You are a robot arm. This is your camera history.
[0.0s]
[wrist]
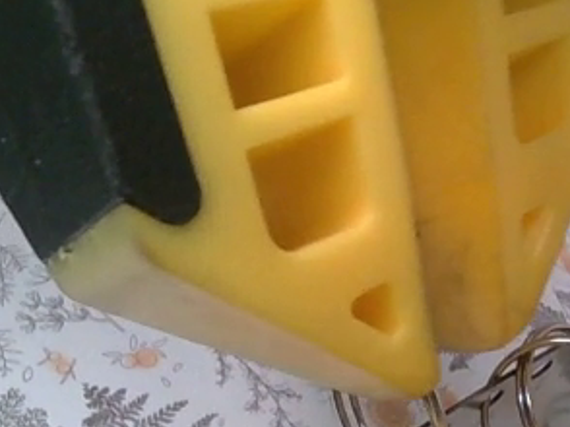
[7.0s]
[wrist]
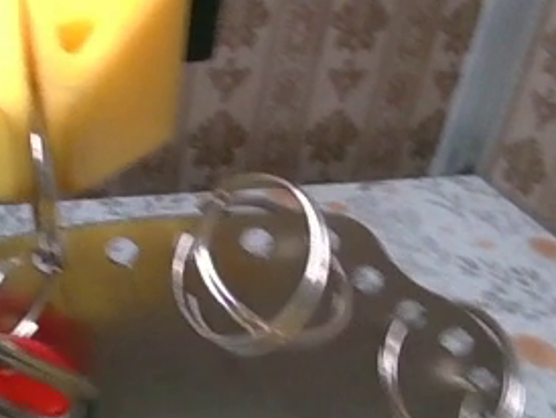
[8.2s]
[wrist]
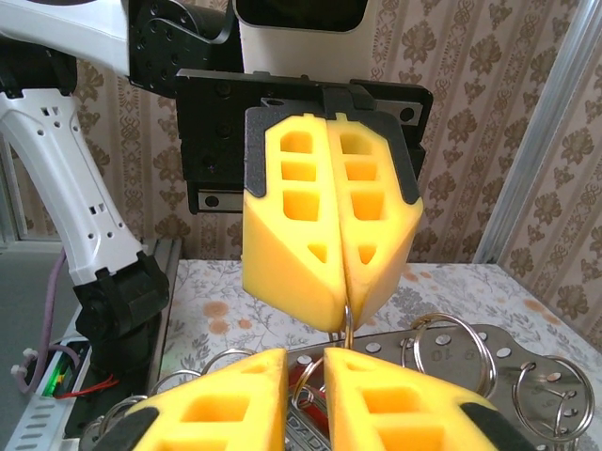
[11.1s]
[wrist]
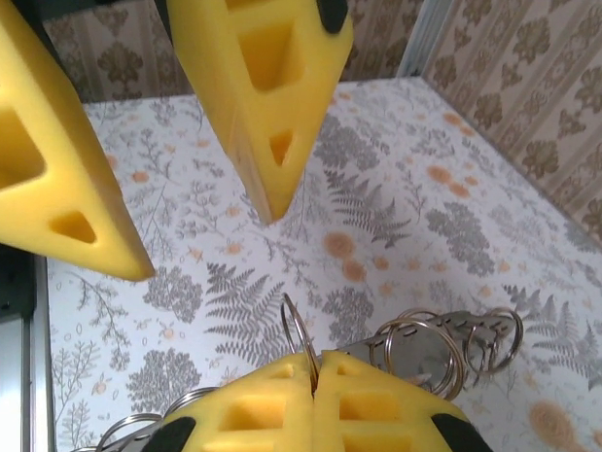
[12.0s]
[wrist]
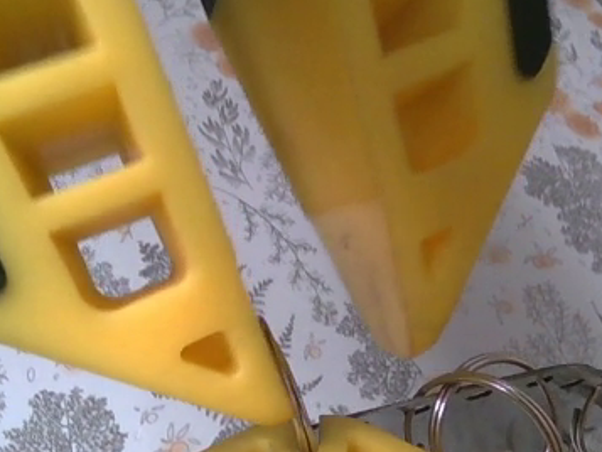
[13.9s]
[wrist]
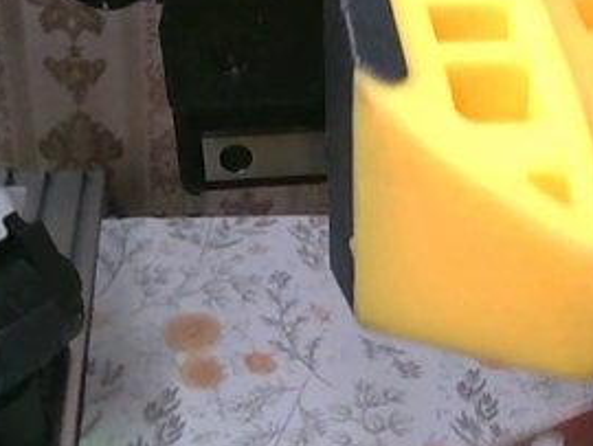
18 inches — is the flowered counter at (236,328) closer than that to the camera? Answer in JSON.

{"result": false}

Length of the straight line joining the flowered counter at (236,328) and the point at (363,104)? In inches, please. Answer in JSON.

{"result_in": 20.8}

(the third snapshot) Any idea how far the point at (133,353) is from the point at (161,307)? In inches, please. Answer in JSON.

{"result_in": 2.5}

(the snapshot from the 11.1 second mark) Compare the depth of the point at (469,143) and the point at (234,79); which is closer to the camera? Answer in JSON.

{"result": "point at (234,79)"}

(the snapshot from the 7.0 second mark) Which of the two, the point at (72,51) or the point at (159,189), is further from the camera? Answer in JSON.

{"result": "point at (159,189)"}

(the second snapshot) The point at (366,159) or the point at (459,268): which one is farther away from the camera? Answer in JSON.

{"result": "point at (366,159)"}

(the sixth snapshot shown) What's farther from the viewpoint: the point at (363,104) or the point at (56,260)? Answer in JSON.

{"result": "point at (56,260)"}

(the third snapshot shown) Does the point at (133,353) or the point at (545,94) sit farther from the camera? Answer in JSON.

{"result": "point at (545,94)"}

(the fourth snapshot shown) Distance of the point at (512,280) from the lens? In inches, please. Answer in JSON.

{"result_in": 19.3}

